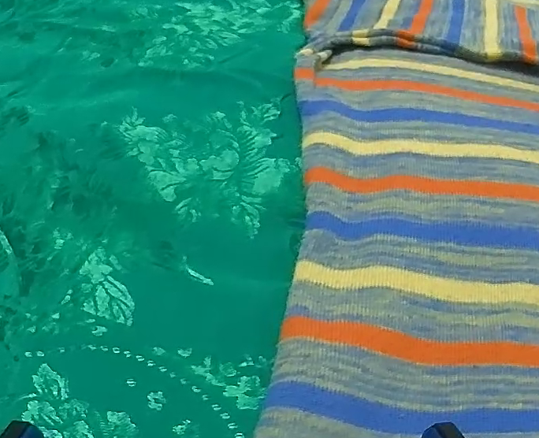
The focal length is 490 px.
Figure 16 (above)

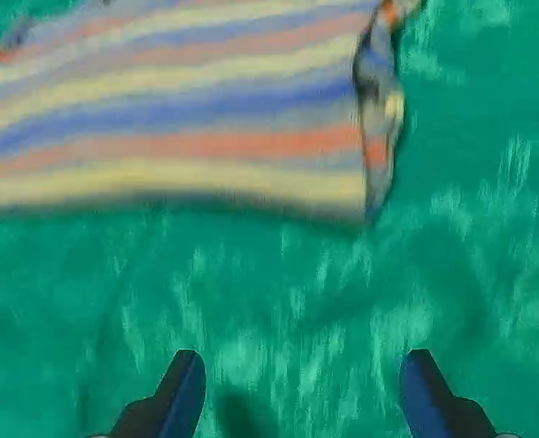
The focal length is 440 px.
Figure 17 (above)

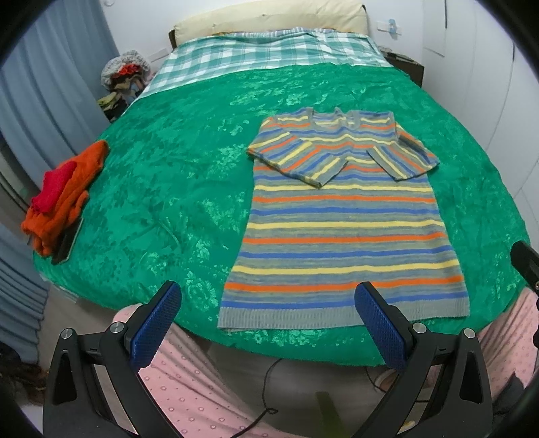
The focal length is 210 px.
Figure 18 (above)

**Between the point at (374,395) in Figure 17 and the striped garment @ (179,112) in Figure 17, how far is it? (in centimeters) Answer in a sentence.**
My estimate is 17.5 centimeters.

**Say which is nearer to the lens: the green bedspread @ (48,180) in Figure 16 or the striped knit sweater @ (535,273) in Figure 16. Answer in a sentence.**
That would be the striped knit sweater.

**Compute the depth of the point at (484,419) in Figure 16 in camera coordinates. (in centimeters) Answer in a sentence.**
It's 14.6 centimeters away.

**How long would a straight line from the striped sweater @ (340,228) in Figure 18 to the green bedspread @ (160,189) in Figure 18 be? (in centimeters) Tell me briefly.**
40.9 centimeters or so.

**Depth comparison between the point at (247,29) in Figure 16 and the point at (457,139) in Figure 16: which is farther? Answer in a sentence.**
I'd go with the point at (247,29) in Figure 16.

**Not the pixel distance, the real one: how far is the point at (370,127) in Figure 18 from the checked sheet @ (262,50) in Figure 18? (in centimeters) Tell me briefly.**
Just about 118.6 centimeters.

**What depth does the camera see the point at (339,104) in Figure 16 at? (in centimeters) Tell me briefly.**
Close to 26.3 centimeters.

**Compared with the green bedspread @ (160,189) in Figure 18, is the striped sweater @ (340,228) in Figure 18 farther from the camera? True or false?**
False.

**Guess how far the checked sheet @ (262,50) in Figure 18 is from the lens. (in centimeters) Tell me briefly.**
Looks like 108.5 centimeters.

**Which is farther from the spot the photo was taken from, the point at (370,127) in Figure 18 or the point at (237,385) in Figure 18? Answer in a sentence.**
It would be the point at (237,385) in Figure 18.

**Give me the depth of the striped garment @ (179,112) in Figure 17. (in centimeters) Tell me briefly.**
23.4 centimeters.

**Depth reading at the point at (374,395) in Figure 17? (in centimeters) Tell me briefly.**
Roughly 13.1 centimeters from the viewpoint.

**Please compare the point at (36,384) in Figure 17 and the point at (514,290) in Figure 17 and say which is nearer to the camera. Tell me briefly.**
Going with the point at (514,290) in Figure 17.

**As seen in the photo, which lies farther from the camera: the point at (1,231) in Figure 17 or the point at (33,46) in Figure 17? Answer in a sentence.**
The point at (33,46) in Figure 17 sits farther back.

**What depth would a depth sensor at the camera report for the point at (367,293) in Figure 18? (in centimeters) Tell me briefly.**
Approximately 10.1 centimeters.

